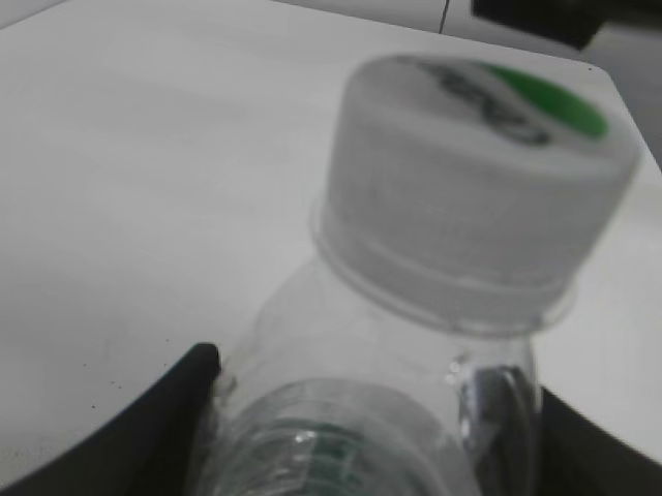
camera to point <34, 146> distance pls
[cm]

36.2 centimetres

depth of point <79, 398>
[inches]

8.7 inches

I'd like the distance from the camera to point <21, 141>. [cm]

36.5 centimetres

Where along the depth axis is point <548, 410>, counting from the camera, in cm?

8.9 centimetres

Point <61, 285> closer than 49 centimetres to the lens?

yes

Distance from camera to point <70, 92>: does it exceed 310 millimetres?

yes

